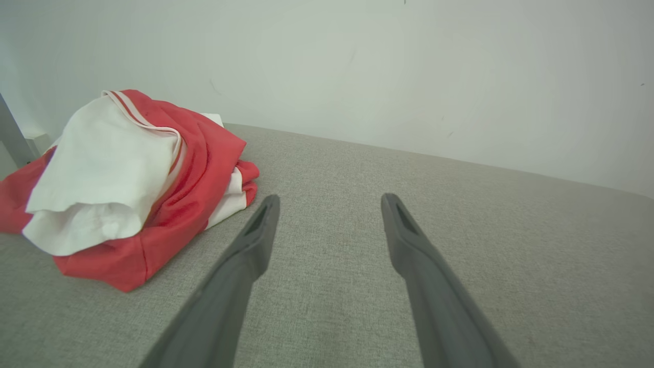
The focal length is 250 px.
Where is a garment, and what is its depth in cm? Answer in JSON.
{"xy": [182, 197], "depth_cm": 21.2}
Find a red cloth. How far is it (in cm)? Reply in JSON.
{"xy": [121, 262], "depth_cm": 17.1}
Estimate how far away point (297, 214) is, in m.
0.267
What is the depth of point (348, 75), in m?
0.564
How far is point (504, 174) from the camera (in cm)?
42.8
